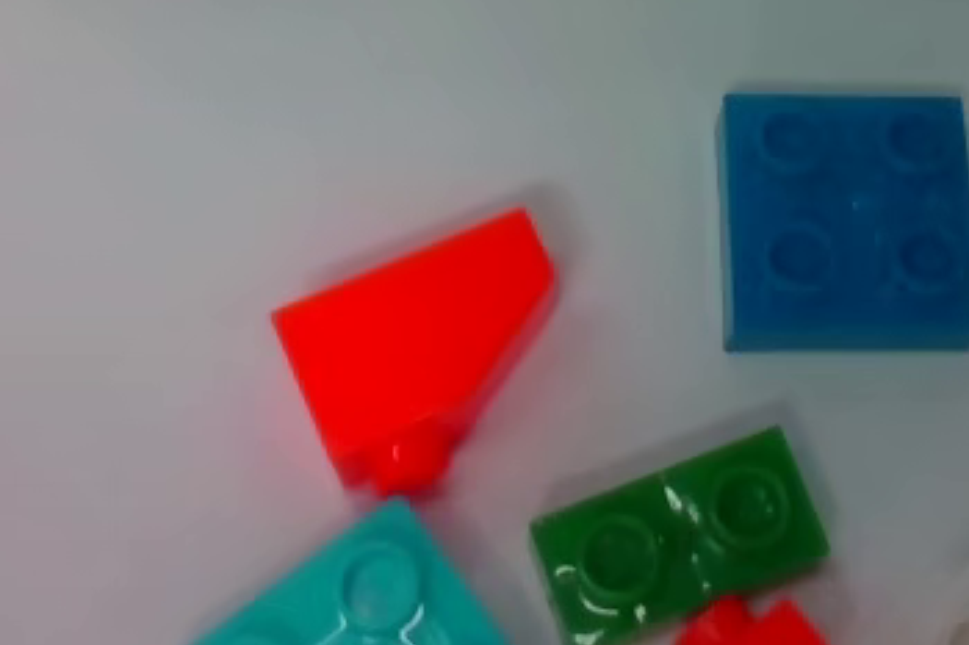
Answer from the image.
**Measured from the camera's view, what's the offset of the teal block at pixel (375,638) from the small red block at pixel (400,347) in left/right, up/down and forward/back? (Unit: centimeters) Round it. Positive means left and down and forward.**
(+0, +3, -1)

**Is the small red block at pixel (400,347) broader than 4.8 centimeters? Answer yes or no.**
no

